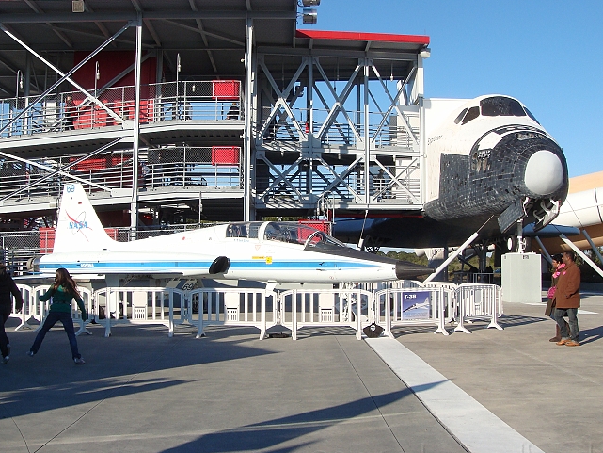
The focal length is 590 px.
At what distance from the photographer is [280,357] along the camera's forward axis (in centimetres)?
975

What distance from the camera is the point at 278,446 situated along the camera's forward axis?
16.2 feet

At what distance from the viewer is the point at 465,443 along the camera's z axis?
16.6 feet

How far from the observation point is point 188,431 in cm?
536

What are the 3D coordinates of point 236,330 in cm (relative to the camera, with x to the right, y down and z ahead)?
(-151, 240, 1355)

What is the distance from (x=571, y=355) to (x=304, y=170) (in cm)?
1847

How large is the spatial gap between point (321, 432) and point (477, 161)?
1293cm

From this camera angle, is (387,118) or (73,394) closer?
(73,394)

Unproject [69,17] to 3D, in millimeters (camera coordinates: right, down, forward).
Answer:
(-9132, -8208, 22697)

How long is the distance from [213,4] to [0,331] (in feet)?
55.4

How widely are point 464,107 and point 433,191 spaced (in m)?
3.24

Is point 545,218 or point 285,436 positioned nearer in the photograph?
point 285,436

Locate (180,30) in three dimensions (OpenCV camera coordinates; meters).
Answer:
(-5.10, -8.21, 24.41)

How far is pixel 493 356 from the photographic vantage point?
9622 millimetres

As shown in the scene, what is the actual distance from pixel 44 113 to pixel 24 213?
4.81 meters

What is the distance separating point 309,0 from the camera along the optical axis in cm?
2216

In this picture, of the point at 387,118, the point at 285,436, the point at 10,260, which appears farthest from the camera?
the point at 387,118

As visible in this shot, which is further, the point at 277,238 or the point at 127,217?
the point at 127,217

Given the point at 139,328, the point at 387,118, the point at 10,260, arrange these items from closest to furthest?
the point at 139,328, the point at 10,260, the point at 387,118

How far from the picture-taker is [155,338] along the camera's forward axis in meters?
12.2

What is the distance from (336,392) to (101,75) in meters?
23.8

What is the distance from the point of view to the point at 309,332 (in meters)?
13.1

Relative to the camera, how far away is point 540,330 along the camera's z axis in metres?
13.1
